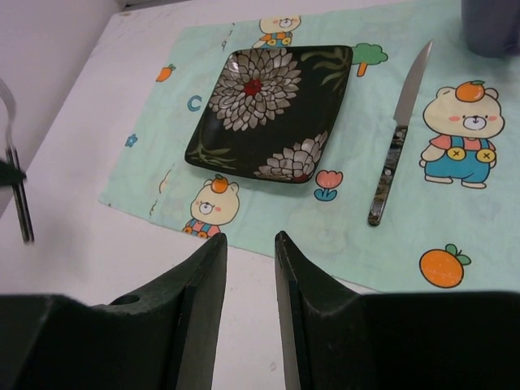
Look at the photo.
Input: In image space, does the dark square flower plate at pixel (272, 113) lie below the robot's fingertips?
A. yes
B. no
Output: B
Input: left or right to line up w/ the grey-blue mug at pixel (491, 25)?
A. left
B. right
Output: B
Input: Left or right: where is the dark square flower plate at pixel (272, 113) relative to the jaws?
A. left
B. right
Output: B
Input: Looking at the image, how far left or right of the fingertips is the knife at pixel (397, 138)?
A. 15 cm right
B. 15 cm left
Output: A
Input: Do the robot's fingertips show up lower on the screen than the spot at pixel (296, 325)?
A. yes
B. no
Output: B
